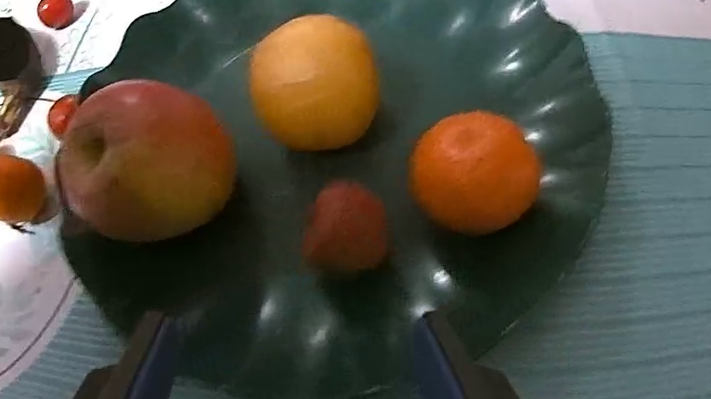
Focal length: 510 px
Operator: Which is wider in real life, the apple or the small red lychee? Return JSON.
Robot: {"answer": "apple"}
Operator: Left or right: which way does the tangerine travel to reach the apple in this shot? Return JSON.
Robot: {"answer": "left"}
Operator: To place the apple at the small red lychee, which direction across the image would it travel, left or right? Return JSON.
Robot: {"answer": "right"}
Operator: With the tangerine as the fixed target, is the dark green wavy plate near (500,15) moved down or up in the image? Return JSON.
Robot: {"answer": "down"}
